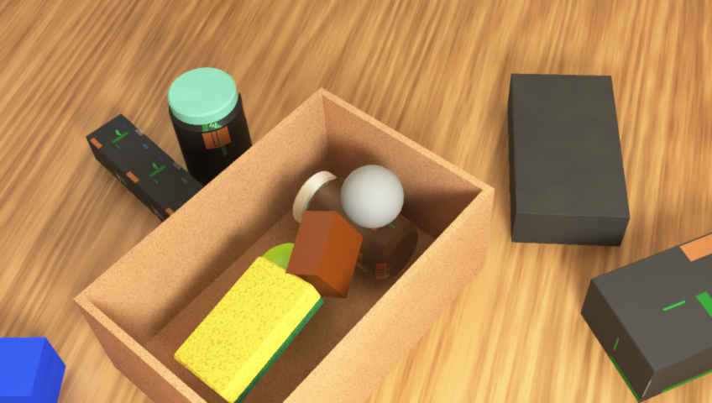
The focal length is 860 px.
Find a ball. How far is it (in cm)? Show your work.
Position in the image: (372, 196)
Opposite edges: (340, 196), (403, 196)
Size in the image = 403 - 340 = 63 px
True size ≈ 5.5 cm
Depth = focal length * true size / size in the image = 860 * 5.5 / 63 = 75.1 cm
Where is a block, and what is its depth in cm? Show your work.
Position in the image: (325, 253)
Opposite edges: (315, 288), (337, 213)
Size in the image = sqrt((337 - 315)^2 + (288 - 213)^2) = 78 px
True size ≈ 6.5 cm
Depth = focal length * true size / size in the image = 860 * 6.5 / 78 = 71.7 cm
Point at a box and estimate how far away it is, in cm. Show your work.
Position in the image: (565, 161)
Opposite edges: (508, 162), (621, 158)
Size in the image = sqrt((621 - 508)^2 + (162 - 158)^2) = 113 px
True size ≈ 10.8 cm
Depth = focal length * true size / size in the image = 860 * 10.8 / 113 = 82.2 cm
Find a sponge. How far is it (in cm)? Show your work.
Position in the image: (248, 330)
Opposite edges: (204, 382), (292, 275)
Size in the image = sqrt((292 - 204)^2 + (382 - 275)^2) = 139 px
True size ≈ 11.0 cm
Depth = focal length * true size / size in the image = 860 * 11.0 / 139 = 68.1 cm
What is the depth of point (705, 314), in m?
0.717
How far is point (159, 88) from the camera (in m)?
1.001
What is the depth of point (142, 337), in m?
0.782
